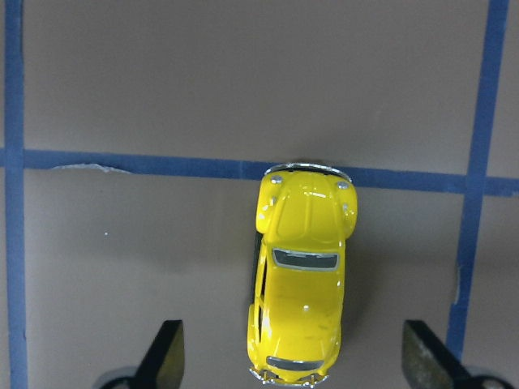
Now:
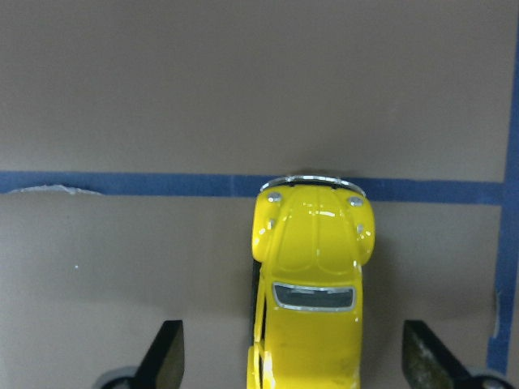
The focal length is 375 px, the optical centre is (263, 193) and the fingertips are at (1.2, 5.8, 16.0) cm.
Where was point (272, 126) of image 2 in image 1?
[276, 121]
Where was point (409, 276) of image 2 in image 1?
[385, 248]
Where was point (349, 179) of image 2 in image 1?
[339, 167]
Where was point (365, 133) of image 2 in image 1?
[353, 129]
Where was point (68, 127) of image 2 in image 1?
[104, 115]
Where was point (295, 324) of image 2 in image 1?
[290, 280]
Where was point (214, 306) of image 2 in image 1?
[221, 269]
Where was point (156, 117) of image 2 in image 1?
[180, 110]
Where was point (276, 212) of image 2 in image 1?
[278, 192]
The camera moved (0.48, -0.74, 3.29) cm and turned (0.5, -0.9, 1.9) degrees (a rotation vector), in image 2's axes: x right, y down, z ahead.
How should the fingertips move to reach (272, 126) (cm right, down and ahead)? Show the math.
Same point in image 1: (276, 121)
Lens distortion: small
Without the rotation = (276, 121) rotated by (-0.5, 0.9, -1.9) degrees = (280, 124)
Parallax in x = 280 - 272 = 8 px, too small to triangulate
Depth: about 16.6 cm
Right of the camera = (x - centre x) * depth / focal length = (272 - 263) * 16.6 / 375 = 0.4 cm
Down from the camera = (y - centre y) * depth / focal length = (126 - 193) * 16.6 / 375 = -3.0 cm
From the fingertips = (right, down, depth) - fingertips = (0.4, -3.0, 16.6) - (1.2, 5.8, 16.0) = (-0.8, -8.8, 0.6) cm
Between the fingers? no
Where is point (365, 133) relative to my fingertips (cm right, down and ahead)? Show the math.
Same point in image 1: (353, 129)
Lens distortion: small
Without the rotation = (353, 129) rotated by (-0.5, 0.9, -1.9) degrees = (357, 129)
Parallax in x = 357 - 365 = -8 px, too small to triangulate
Depth: about 16.6 cm
Right of the camera = (x - centre x) * depth / focal length = (365 - 263) * 16.6 / 375 = 4.5 cm
Down from the camera = (y - centre y) * depth / focal length = (133 - 193) * 16.6 / 375 = -2.7 cm
From the fingertips = (right, down, depth) - fingertips = (4.5, -2.7, 16.6) - (1.2, 5.8, 16.0) = (3.3, -8.5, 0.6) cm
Between the fingers? no
